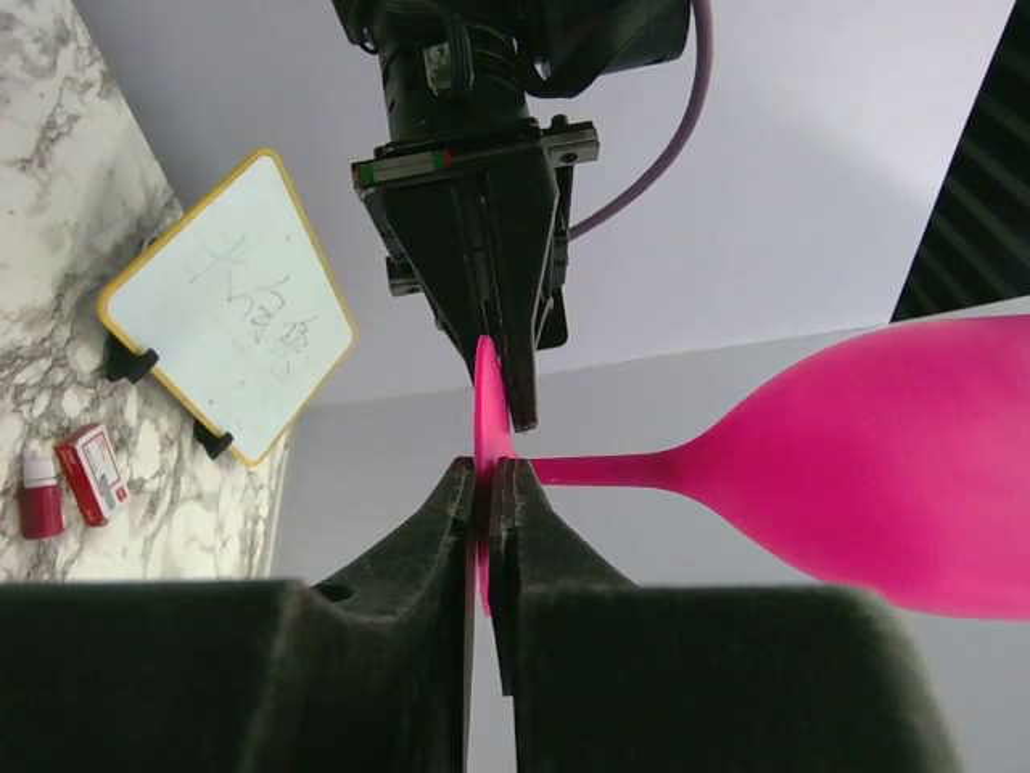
how long is the thing, the red-capped stub at 41,491

about 0.055 metres

Can you estimate how long the small red-and-white box is?

about 0.068 metres

